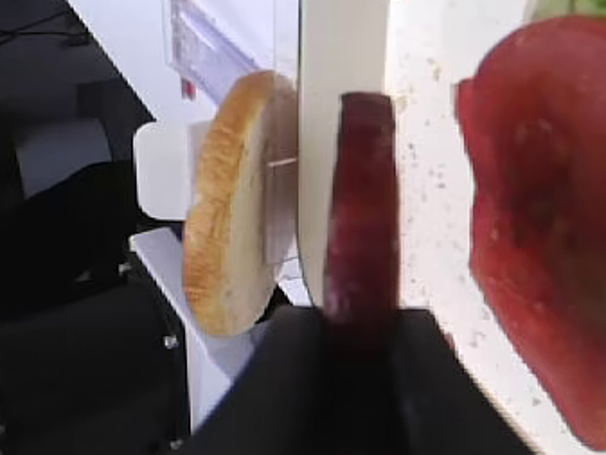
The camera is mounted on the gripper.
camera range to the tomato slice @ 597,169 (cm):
13.7
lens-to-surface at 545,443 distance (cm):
23.1
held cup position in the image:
held cup not visible
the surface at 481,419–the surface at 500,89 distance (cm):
8.1
